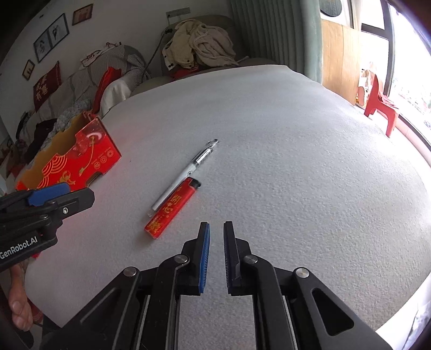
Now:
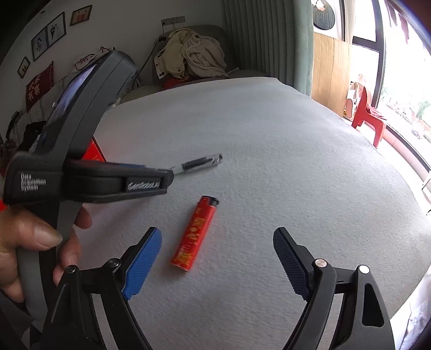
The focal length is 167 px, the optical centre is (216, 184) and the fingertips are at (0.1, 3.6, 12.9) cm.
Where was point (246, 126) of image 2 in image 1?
[256, 113]
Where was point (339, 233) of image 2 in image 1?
[348, 219]
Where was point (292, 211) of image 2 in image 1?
[302, 196]
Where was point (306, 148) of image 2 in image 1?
[317, 134]
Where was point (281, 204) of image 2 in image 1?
[291, 189]
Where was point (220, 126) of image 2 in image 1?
[228, 114]
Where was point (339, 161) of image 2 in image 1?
[350, 148]
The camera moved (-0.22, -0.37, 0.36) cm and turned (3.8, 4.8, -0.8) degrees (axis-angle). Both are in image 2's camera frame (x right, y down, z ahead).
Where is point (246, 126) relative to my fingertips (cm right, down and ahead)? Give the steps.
Same point in image 1: (256, 113)
Lens distortion: small
Corrected for the turn = (256, 113) rotated by (-3.8, -4.8, 0.8) degrees = (242, 127)
Parallax in x = 242 − 246 = -4 px, too small to triangulate
Depth by eye ≈ 28.6 cm
Right of the camera ≈ 5.4 cm
Down from the camera ≈ -10.6 cm
Offset = (right, down, depth) − fingertips = (5.4, -10.6, 28.6) − (0.1, 3.6, 12.9) = (5.3, -14.2, 15.7) cm
Between the fingers? no
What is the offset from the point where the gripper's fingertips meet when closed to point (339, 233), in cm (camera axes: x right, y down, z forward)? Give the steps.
Same point in image 1: (348, 219)
Lens distortion: too large to triangulate
Depth by eye ≈ 13.2 cm
Right of the camera ≈ 12.6 cm
Down from the camera ≈ 5.1 cm
Offset = (right, down, depth) − fingertips = (12.6, 5.1, 13.2) − (0.1, 3.6, 12.9) = (12.5, 1.5, 0.3) cm
Between the fingers? no
